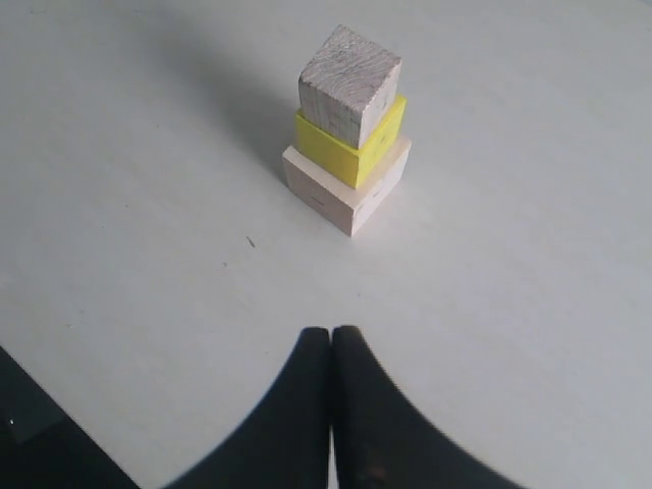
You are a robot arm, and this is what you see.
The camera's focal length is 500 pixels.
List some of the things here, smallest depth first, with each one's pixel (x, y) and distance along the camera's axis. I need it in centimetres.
light wooden block: [349, 84], 32.0 cm
yellow block: [351, 166], 38.0 cm
light wooden block: [347, 208], 42.3 cm

